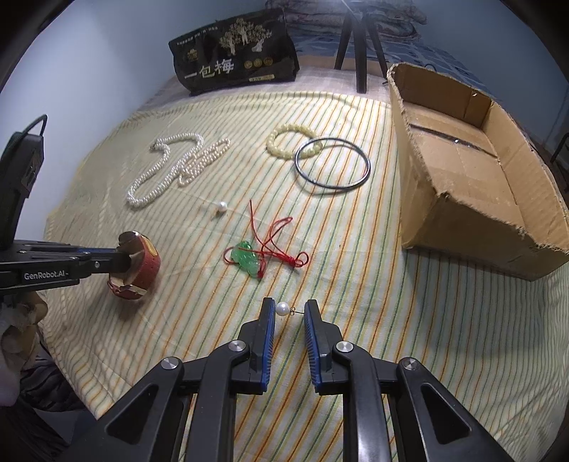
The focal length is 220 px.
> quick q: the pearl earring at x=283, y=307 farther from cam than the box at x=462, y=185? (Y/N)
N
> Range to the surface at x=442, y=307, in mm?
118 millimetres
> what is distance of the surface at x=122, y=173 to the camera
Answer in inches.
9.7 inches
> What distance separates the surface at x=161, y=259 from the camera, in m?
0.170 metres
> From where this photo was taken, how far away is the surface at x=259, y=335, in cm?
8.8 centimetres
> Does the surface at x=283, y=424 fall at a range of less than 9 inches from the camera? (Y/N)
Y
